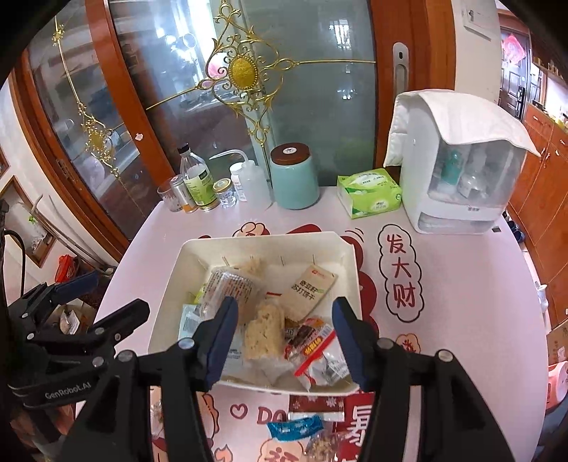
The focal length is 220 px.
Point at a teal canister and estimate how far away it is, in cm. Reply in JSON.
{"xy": [293, 169], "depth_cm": 43.6}
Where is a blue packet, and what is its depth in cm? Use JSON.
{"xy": [293, 430], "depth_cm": 21.9}
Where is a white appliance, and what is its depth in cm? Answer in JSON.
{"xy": [460, 150], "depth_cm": 25.1}
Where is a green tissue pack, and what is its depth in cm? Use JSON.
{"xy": [365, 193], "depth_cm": 43.0}
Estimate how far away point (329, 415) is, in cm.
23.6
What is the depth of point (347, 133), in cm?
47.3
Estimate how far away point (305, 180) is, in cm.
46.1
